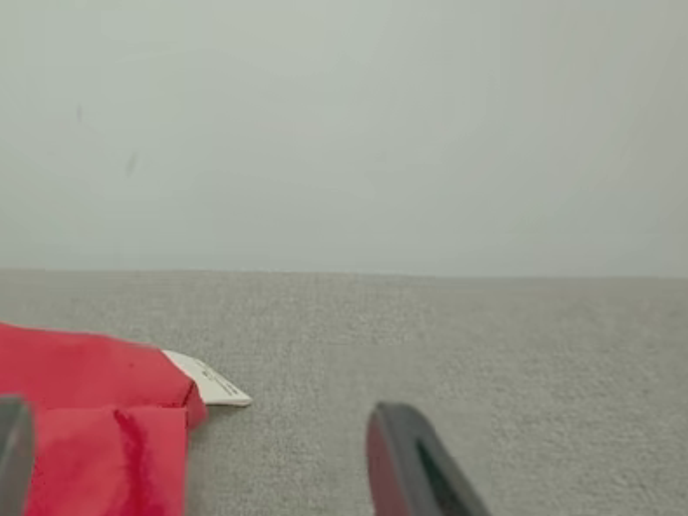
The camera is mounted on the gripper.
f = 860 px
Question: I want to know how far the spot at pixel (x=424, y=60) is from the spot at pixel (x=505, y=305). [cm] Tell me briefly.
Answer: Somewhere around 24.2 cm.

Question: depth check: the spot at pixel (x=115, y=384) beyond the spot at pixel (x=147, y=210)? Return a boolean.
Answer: false

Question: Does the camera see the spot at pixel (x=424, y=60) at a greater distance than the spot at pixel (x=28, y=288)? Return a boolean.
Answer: true

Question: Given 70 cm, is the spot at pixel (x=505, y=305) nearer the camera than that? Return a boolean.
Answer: true

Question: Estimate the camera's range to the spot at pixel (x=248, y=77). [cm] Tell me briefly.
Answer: Somewhere near 59.3 cm.

